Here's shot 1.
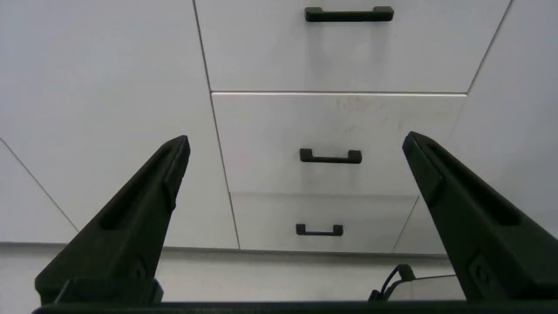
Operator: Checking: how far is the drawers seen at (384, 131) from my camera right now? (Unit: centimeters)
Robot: 46.7
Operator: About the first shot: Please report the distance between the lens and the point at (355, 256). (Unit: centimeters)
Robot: 81.9
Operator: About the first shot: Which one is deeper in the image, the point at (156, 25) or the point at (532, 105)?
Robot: point at (532, 105)
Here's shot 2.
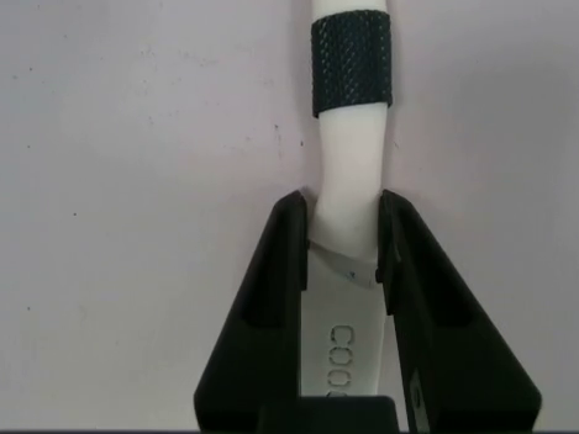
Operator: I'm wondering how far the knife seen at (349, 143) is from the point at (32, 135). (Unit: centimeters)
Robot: 9.9
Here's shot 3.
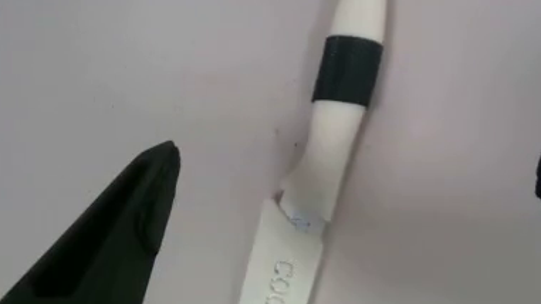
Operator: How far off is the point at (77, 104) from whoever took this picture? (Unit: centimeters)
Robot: 19.5
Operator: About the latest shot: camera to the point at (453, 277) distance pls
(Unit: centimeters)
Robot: 16.9
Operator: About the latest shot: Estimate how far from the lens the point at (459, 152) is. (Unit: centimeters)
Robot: 16.9
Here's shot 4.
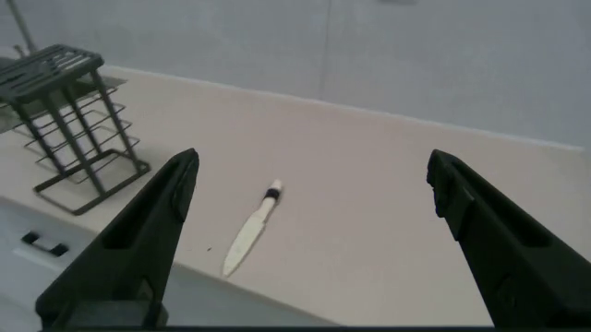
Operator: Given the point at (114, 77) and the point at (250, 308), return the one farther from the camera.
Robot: point at (114, 77)
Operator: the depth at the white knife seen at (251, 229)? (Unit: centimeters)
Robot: 43.0
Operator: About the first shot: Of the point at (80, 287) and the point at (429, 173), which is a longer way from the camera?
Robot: point at (429, 173)
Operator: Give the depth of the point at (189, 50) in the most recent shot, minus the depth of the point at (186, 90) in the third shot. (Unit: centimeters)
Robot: 73.3
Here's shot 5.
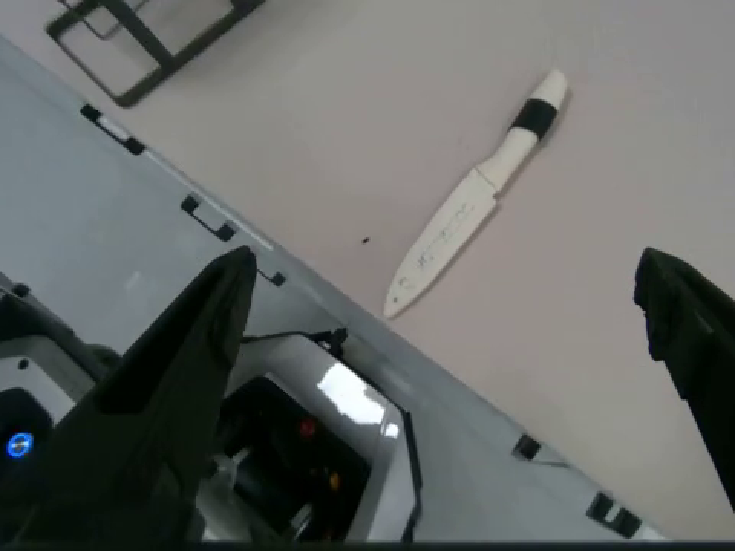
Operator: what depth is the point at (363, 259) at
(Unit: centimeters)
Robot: 30.3
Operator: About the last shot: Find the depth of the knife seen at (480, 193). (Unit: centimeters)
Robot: 29.3
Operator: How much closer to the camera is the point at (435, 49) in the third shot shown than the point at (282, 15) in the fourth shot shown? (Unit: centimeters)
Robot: 57.7
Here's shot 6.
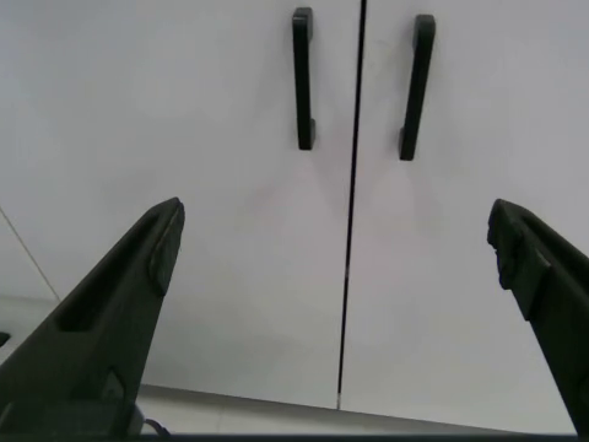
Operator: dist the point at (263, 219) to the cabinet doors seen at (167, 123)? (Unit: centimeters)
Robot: 12.2
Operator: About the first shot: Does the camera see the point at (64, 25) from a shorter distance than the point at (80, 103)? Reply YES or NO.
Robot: YES.
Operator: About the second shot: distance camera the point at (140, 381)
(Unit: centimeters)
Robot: 14.8
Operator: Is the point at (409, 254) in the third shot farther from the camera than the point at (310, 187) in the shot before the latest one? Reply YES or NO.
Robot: NO.
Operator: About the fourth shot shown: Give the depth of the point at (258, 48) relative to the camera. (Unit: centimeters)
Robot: 82.9
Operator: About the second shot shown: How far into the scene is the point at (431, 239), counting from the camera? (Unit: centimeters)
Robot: 9.6
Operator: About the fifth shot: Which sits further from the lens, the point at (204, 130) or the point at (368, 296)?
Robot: point at (204, 130)
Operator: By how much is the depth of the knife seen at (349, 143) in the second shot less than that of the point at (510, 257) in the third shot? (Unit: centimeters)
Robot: 5.3
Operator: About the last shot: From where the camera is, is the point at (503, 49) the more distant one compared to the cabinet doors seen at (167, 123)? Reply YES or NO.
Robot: NO.
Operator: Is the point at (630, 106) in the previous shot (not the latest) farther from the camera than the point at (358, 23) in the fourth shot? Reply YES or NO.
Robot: NO.
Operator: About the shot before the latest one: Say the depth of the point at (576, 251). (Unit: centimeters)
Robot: 27.0
